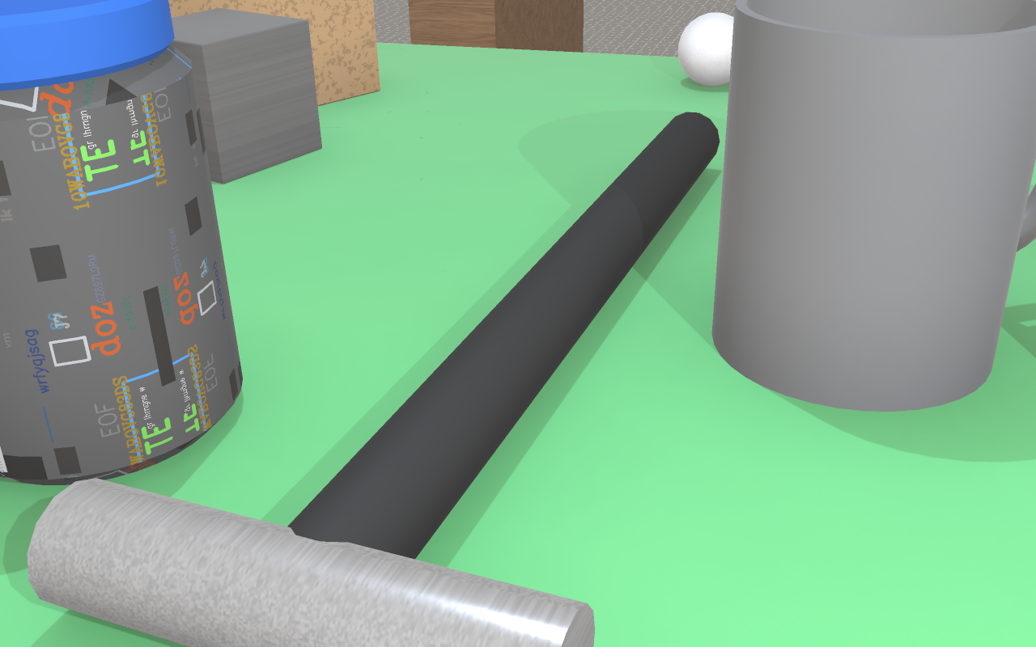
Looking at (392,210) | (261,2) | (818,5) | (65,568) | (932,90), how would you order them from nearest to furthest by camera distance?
(65,568)
(932,90)
(818,5)
(392,210)
(261,2)

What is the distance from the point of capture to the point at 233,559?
197 mm

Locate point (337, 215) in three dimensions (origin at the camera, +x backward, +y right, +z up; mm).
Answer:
(-427, -73, 44)

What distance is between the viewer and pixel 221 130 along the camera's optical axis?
1.494 feet

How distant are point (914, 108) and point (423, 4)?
4.866ft

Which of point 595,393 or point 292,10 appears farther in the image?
point 292,10

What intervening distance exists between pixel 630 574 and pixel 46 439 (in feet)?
0.461

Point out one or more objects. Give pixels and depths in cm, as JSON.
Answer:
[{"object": "ball", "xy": [707, 48], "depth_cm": 57.2}]

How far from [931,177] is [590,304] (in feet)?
0.335

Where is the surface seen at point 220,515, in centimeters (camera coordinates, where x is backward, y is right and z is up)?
(-20.9, -5.9, -3.8)

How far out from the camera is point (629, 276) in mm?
367

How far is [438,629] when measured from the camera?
0.181 metres

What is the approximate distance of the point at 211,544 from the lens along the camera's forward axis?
200 millimetres

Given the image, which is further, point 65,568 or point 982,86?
point 982,86

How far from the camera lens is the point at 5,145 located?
219 millimetres

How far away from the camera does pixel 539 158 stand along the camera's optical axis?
1.596ft

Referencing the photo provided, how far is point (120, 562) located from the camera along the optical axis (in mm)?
202

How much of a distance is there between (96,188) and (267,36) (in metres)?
0.252
